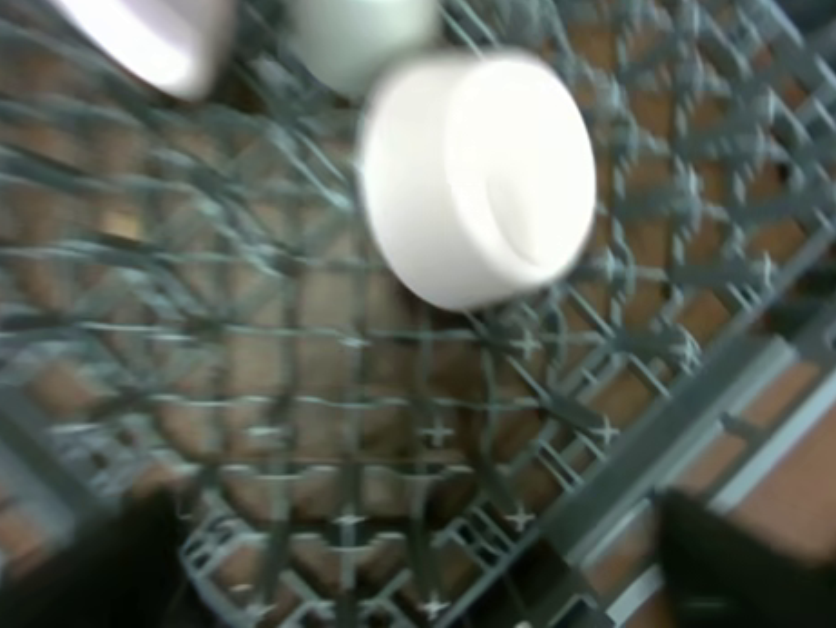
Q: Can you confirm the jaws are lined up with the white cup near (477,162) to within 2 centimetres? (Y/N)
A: N
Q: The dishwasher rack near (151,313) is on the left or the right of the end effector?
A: Left
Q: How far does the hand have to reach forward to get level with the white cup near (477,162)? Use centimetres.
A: Approx. 16.3 centimetres
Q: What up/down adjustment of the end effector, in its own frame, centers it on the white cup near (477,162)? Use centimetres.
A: Up by 2.3 centimetres
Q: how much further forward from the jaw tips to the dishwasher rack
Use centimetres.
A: Approx. 21.3 centimetres
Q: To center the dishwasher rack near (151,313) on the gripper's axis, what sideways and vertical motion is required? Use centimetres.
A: Left by 14.6 centimetres, then down by 6.8 centimetres
